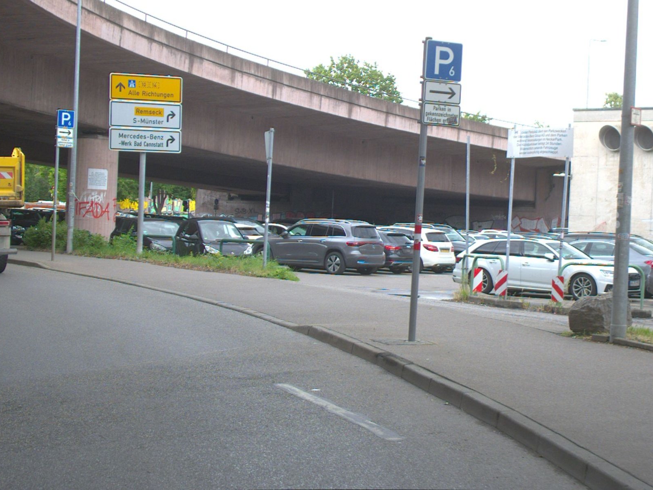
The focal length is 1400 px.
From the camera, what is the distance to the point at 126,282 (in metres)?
27.9

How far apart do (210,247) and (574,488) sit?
29605 millimetres

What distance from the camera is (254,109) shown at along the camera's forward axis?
62.0 metres

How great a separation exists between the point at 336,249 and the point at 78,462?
1362 inches

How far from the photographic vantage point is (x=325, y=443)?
9530 mm

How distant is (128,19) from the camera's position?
47897 mm

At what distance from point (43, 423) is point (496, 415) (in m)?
3.37

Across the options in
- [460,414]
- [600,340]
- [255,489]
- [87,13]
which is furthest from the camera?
[87,13]

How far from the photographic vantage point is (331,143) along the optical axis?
6852 centimetres

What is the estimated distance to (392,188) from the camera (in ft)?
255

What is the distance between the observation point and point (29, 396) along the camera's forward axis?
1197 cm

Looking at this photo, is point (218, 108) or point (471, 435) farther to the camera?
point (218, 108)

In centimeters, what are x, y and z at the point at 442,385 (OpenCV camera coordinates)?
(98, 118, 1176)

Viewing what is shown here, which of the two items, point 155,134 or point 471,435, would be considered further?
point 155,134

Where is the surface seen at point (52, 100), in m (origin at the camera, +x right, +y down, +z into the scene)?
(-10.04, -5.28, 51.48)

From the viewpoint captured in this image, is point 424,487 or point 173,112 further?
point 173,112

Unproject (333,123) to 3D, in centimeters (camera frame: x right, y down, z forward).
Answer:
(31, -564, 6563)

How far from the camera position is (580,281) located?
88.2 feet

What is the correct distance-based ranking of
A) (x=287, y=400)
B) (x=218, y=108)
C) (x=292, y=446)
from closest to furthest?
1. (x=292, y=446)
2. (x=287, y=400)
3. (x=218, y=108)

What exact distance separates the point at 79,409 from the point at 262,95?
4694cm

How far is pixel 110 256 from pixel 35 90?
548 inches

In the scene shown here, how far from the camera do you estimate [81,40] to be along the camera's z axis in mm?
47947

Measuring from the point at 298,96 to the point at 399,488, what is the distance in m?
52.1
